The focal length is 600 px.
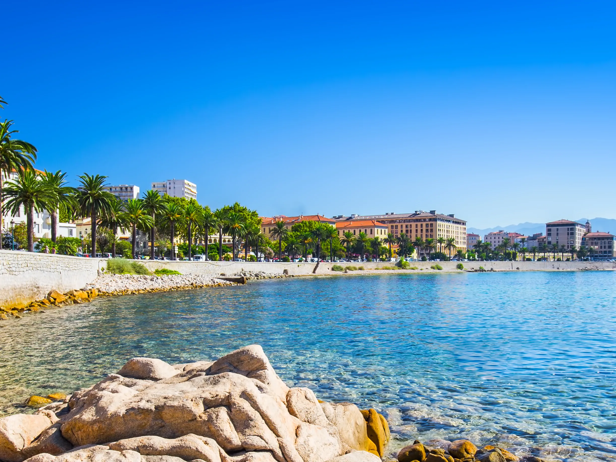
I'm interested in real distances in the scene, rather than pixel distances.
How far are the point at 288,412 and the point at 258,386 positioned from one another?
2.74 feet

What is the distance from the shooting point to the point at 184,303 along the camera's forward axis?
48179mm

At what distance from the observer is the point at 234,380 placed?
810cm

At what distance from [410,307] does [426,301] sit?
8.36 m

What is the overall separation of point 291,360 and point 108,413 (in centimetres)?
1390

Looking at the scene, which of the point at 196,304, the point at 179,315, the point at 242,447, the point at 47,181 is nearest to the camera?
the point at 242,447

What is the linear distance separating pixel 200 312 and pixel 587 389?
2892cm

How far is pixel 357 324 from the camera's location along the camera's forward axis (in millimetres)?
34052

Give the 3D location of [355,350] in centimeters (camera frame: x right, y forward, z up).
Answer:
(187, 2331, -481)

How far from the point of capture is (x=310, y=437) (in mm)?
8255

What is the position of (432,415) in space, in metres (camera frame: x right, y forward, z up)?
(2.84, 13.31, -4.25)

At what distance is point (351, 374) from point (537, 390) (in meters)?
5.40

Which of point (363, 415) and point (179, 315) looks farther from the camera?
point (179, 315)

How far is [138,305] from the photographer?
1764 inches

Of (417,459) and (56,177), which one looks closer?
(417,459)

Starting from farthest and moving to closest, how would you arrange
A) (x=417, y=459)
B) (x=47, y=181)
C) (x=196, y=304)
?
(x=47, y=181), (x=196, y=304), (x=417, y=459)

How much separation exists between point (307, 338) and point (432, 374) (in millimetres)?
10119

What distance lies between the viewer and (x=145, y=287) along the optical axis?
204 ft

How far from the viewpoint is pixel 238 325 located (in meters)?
32.7

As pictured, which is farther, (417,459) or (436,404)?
(436,404)

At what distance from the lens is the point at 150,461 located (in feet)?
20.3

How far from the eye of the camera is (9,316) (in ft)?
113

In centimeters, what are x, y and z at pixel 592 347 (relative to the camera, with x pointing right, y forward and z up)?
(1164, 2413, -487)
